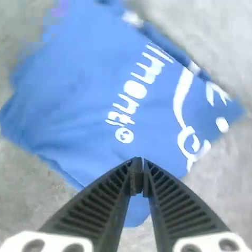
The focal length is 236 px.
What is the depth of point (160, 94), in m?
0.223
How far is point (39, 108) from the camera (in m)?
0.220
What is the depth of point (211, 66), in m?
0.219
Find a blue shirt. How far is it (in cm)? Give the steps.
Location: (89, 94)
Endpoints: (39, 49), (190, 168)
Size in pixels = √((190 - 39)² + (168 - 49)²) = 192 px
Real size ≈ 17.9 cm
Depth = focal length × real size / size in pixels = 236 × 17.9 / 192 = 22.0 cm
